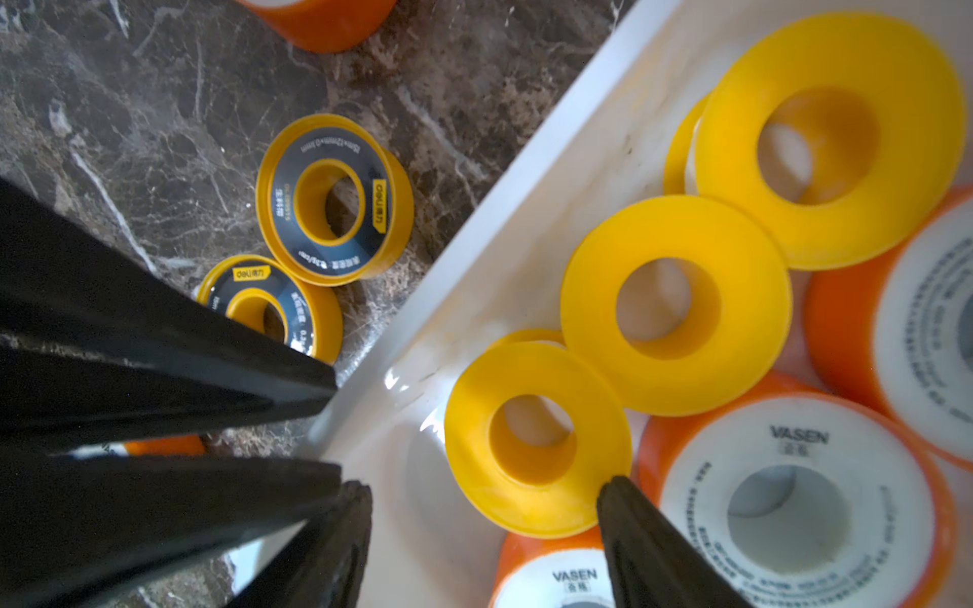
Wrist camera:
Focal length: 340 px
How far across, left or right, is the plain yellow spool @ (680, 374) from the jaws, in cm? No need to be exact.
right by 5 centimetres

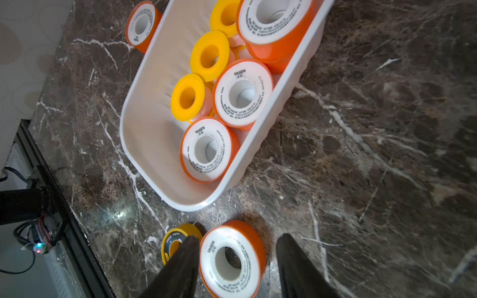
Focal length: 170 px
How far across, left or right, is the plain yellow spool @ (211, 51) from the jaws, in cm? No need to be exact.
left by 4 centimetres

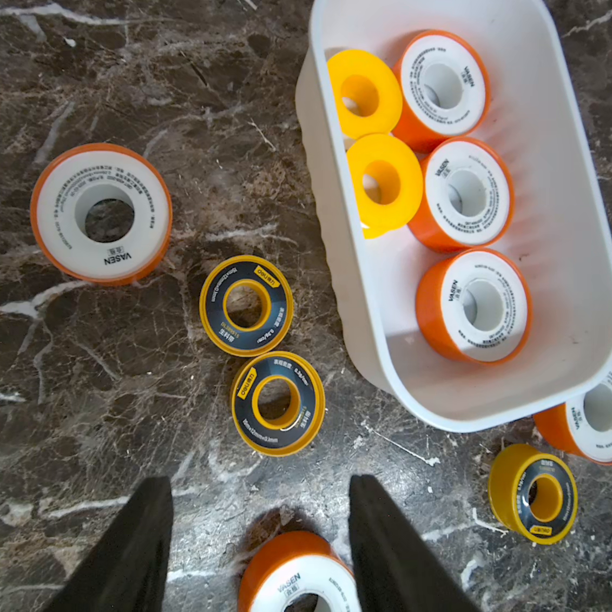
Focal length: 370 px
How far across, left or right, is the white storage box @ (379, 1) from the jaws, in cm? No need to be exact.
right by 8 centimetres

